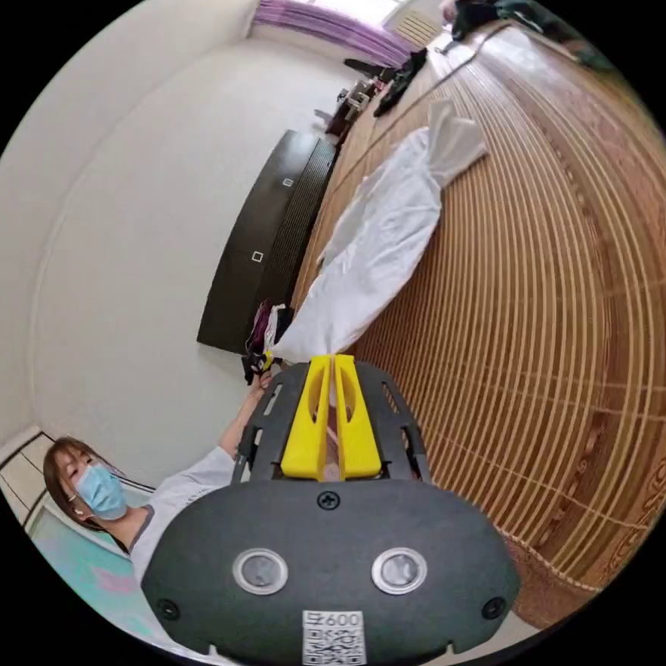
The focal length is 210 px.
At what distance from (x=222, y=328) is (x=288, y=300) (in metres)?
0.594

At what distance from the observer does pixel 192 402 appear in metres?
1.571

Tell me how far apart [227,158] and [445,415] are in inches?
98.45

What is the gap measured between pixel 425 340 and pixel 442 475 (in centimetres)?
20.4

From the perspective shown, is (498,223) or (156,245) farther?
(156,245)

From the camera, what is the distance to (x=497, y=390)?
19.3 cm

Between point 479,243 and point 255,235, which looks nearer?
point 479,243

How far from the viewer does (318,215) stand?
5.202ft

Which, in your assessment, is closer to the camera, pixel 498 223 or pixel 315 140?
pixel 498 223

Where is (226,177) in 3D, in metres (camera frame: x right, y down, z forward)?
(-0.995, -1.450, 1.532)

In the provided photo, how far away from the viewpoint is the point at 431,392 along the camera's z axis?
0.941ft

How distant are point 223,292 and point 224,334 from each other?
1.140 feet

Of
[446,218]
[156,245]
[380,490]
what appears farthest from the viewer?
[156,245]

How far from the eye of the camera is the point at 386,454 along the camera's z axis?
0.061m

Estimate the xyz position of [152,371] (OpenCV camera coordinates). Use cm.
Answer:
(-154.8, 33.3, 141.0)

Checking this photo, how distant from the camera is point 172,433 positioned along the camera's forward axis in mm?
1484

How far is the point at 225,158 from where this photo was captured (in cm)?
149.5

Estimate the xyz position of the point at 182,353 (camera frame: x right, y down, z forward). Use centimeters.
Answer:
(-127.4, 17.5, 153.0)

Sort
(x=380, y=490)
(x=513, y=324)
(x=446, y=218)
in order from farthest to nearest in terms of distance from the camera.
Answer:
(x=446, y=218) → (x=513, y=324) → (x=380, y=490)

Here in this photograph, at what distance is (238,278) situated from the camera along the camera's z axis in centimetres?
162.3

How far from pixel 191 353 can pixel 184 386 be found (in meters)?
0.297

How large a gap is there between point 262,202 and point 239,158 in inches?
24.03

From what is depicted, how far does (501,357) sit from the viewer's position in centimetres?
20.0
